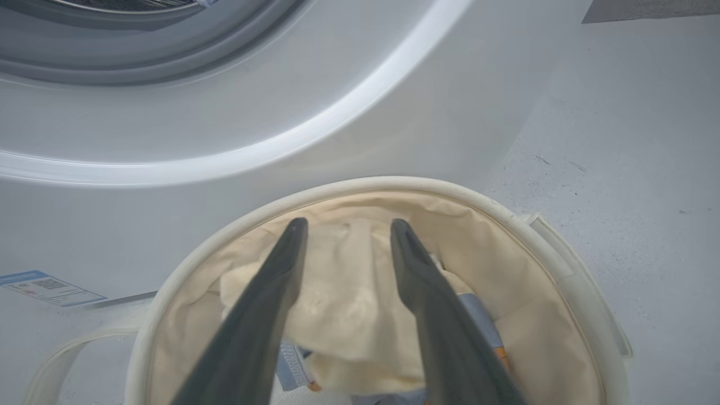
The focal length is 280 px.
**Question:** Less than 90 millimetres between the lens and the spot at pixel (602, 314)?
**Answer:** No

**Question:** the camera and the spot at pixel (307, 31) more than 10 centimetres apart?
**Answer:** Yes

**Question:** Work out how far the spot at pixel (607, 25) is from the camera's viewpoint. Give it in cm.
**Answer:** 92.4

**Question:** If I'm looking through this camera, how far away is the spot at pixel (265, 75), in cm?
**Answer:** 19.8

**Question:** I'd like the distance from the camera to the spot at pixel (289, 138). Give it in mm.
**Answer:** 238

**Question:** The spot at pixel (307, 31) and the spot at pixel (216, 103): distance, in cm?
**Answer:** 8.8

